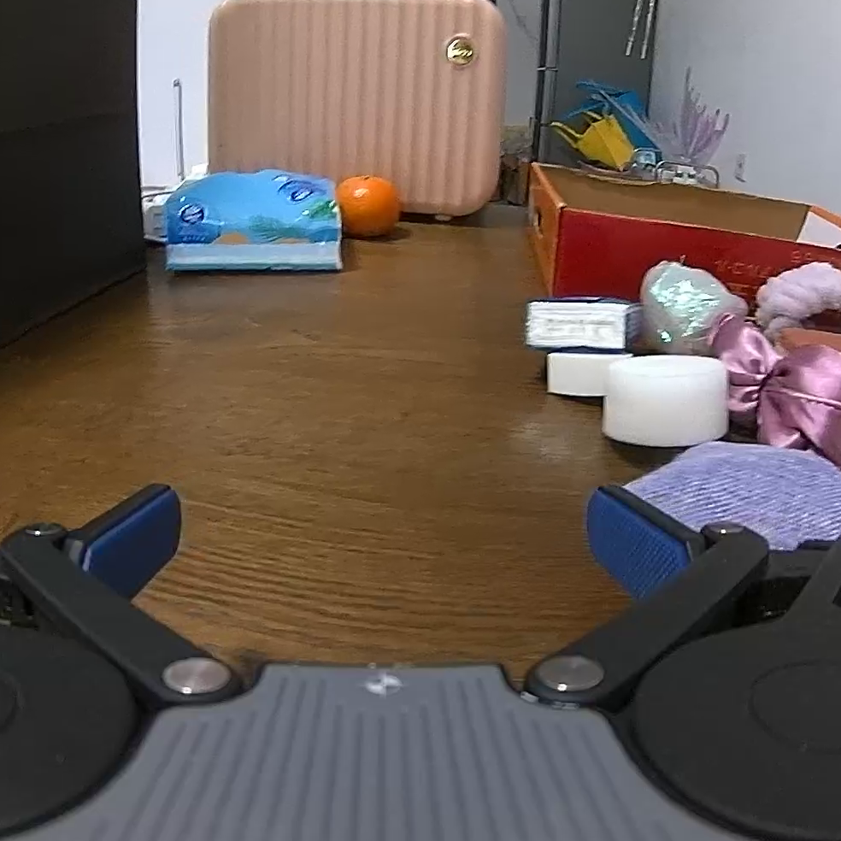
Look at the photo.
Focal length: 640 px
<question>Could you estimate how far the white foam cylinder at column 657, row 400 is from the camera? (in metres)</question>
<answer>0.251 metres</answer>
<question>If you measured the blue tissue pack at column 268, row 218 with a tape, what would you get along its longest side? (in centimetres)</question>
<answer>13.0 centimetres</answer>
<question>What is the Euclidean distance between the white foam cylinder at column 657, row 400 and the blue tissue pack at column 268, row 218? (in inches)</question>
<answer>12.2 inches</answer>
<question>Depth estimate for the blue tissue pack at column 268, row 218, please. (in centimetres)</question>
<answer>45.9 centimetres</answer>
